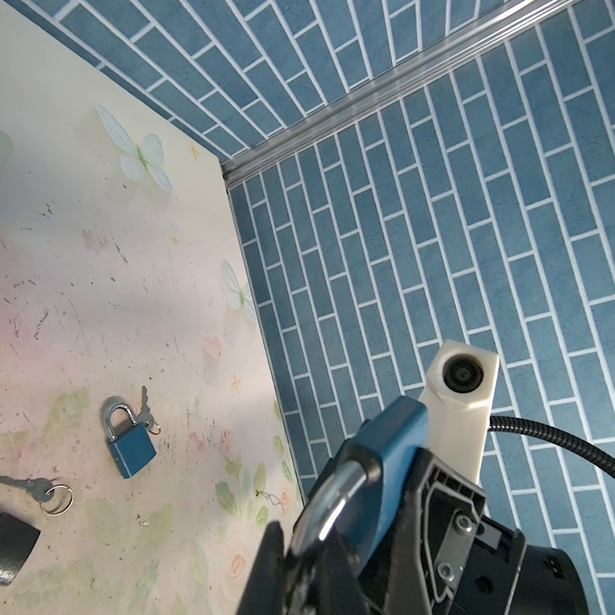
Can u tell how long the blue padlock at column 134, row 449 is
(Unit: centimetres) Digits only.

6.4

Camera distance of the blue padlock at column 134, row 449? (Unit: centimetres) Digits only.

32.6

